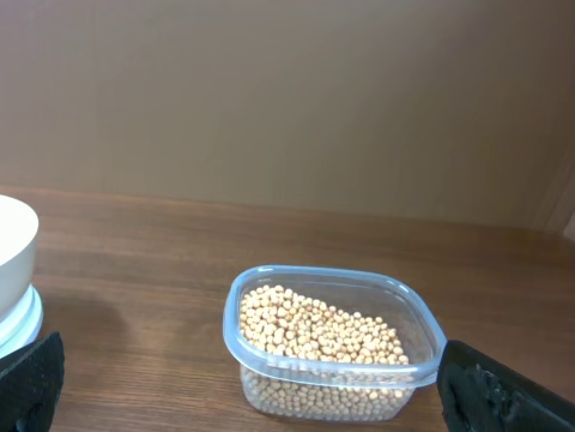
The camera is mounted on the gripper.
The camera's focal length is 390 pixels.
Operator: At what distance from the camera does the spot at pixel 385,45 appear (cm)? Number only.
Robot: 54.6
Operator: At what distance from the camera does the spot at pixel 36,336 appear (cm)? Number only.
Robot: 32.0
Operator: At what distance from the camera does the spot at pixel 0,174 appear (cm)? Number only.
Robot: 57.6
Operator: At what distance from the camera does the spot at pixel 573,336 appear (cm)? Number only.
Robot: 43.9
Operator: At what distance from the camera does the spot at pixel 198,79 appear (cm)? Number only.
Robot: 54.4
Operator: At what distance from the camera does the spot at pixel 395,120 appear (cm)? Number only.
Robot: 59.5
